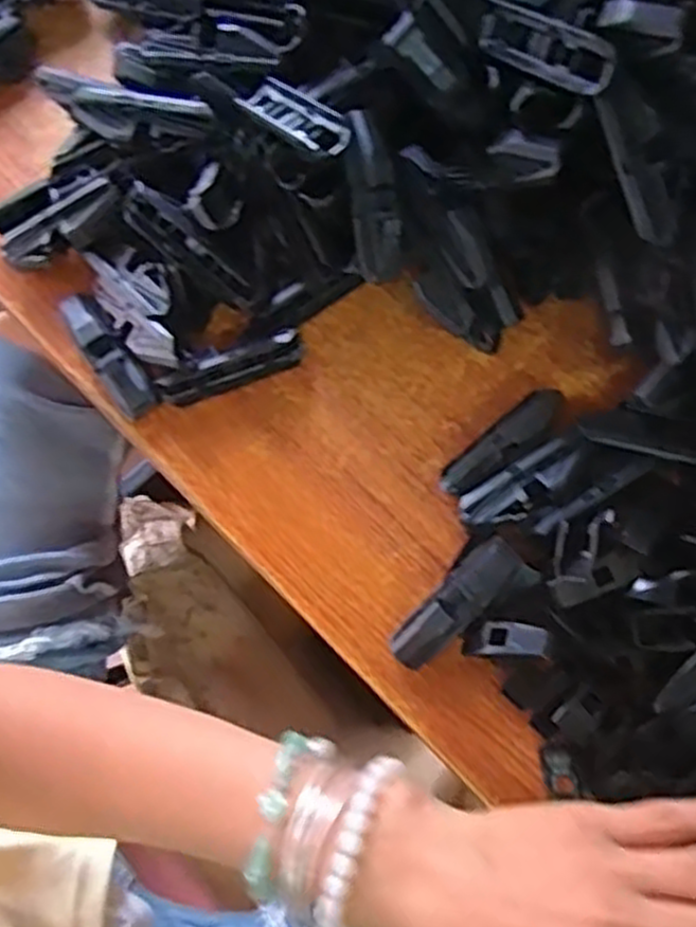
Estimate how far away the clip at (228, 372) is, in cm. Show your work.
Edges: (157, 390), (301, 341)
True size ≈ 7.6 cm
Apparent size = sqrt((301 - 157)^2 + (390 - 341)^2) = 152 px
Focal length ≈ 800 px
Depth = focal length * true size / apparent size = 800 * 7.6 / 152 = 40.0 cm
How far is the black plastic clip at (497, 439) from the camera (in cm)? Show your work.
Edges: (444, 492), (562, 395)
True size ≈ 7.4 cm
Apparent size = sqrt((562 - 444)^2 + (492 - 395)^2) = 153 px
Depth = focal length * true size / apparent size = 800 * 7.4 / 153 = 38.7 cm
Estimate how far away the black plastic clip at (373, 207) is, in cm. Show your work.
Edges: (360, 109), (383, 283)
True size ≈ 7.9 cm
Apparent size = sqrt((383 - 360)^2 + (283 - 109)^2) = 176 px
Depth = focal length * true size / apparent size = 800 * 7.9 / 176 = 35.9 cm
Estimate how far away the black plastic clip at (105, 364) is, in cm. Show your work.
Edges: (70, 297), (147, 412)
True size ≈ 7.0 cm
Apparent size = sqrt((147 - 70)^2 + (412 - 297)^2) = 138 px
Depth = focal length * true size / apparent size = 800 * 7.0 / 138 = 40.6 cm
